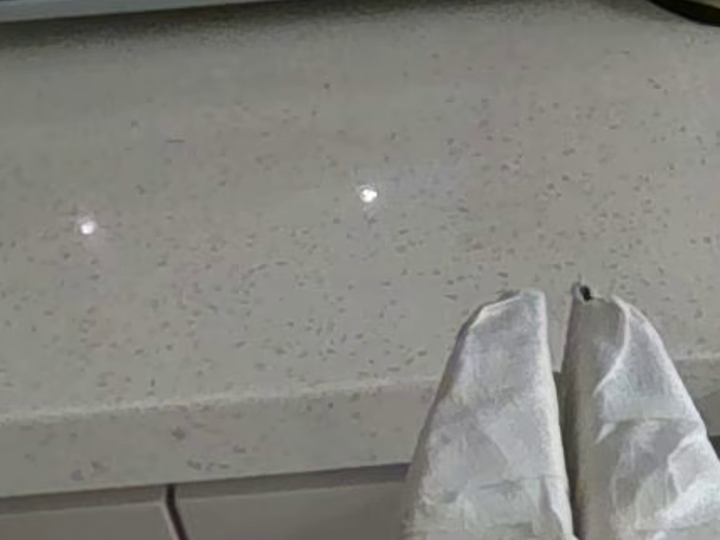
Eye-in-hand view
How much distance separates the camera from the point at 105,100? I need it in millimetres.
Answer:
477 mm.
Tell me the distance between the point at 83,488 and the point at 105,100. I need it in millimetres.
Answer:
193 mm.
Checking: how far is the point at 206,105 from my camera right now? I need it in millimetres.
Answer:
474 mm.
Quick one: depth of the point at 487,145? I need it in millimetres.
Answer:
428 mm.
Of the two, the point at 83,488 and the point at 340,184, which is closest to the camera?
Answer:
The point at 83,488.
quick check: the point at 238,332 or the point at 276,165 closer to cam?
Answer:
The point at 238,332.
